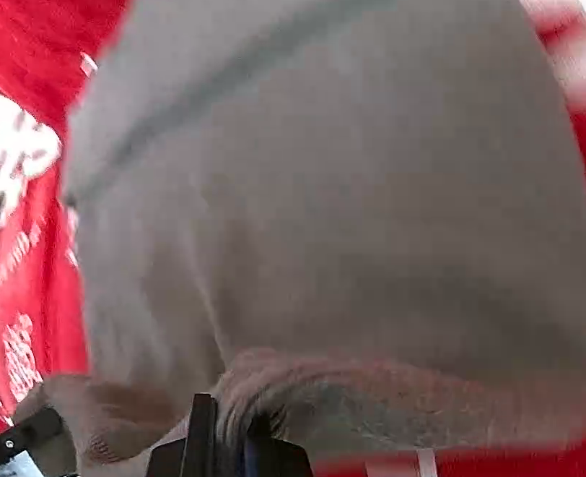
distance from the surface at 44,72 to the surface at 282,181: 47 cm
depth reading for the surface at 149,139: 31 cm
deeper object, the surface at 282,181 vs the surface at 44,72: the surface at 44,72
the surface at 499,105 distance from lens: 15 cm
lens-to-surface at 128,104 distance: 34 cm
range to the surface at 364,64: 19 cm
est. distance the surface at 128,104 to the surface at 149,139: 6 cm
